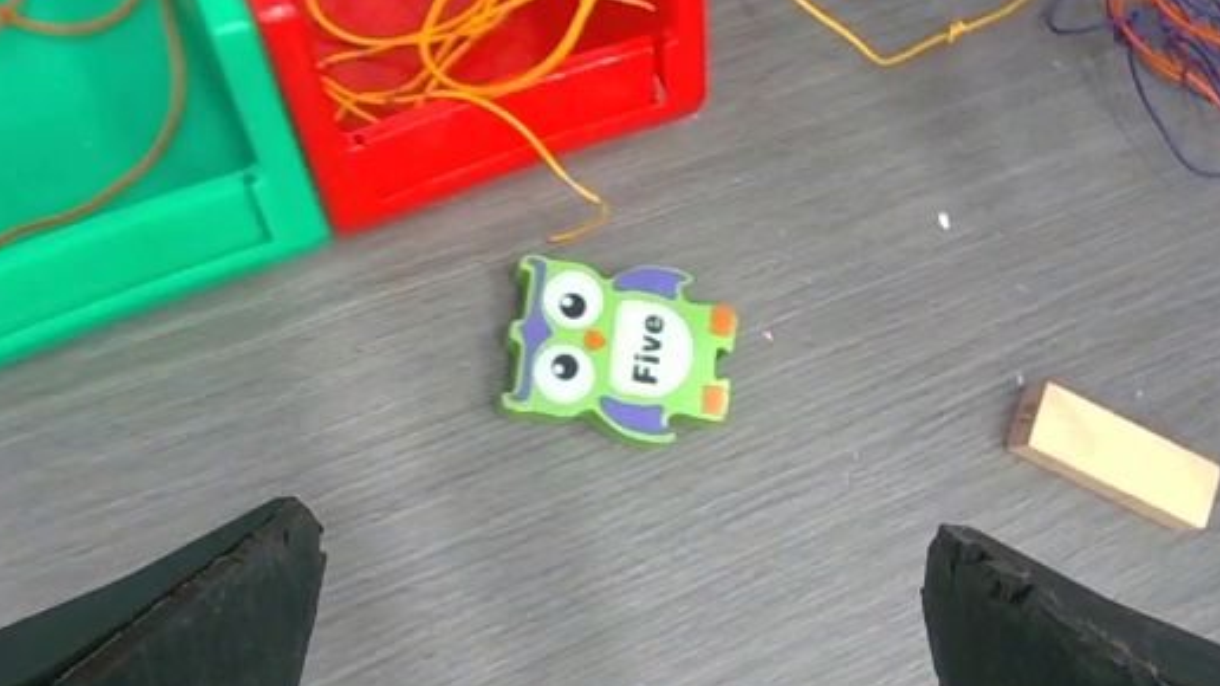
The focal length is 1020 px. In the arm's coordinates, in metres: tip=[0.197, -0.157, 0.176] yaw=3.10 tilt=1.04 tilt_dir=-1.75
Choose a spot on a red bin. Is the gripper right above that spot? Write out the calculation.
Red bin: at (393, 164)
Spot straight below the gripper: (499, 556)
Offset right in the picture ≈ -0.036 m
Offset up in the picture ≈ 0.106 m
Picture right, in the arm's axes = (cos(yaw), sin(yaw)) = (cos(3.10), sin(3.10)) = (-0.999, 0.042)
Picture up, in the arm's axes = (-sin(yaw), cos(yaw)) = (-0.042, -0.999)
Move = offset right · picture right + offset up · picture up = -0.036 · (-0.999, 0.042) + 0.106 · (-0.042, -0.999) = (0.032, -0.107) m
Target = tip + move = (0.197, -0.157) + (0.032, -0.107) = (0.229, -0.264) m
Length of the move = √(0.032² + (-0.107)²) = 0.112 m
Lined up (within 0.02 m)? 0.112 ≥ 0.02, so no
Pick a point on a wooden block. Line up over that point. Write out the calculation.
Wooden block: at (1069, 431)
Spot straight below the gripper: (499, 556)
Offset right in the picture ≈ 0.190 m
Offset up in the picture ≈ 0.043 m
Picture right, in the arm's axes = (cos(yaw), sin(yaw)) = (cos(3.10), sin(3.10)) = (-0.999, 0.042)
Picture up, in the arm's axes = (-sin(yaw), cos(yaw)) = (-0.042, -0.999)
Move = offset right · picture right + offset up · picture up = 0.190 · (-0.999, 0.042) + 0.043 · (-0.042, -0.999) = (-0.192, -0.035) m
Target = tip + move = (0.197, -0.157) + (-0.192, -0.035) = (0.005, -0.192) m
Length of the move = √((-0.192)² + (-0.035)²) = 0.195 m
Lined up to begin with (within 0.02 m)? 0.195 ≥ 0.02, so no
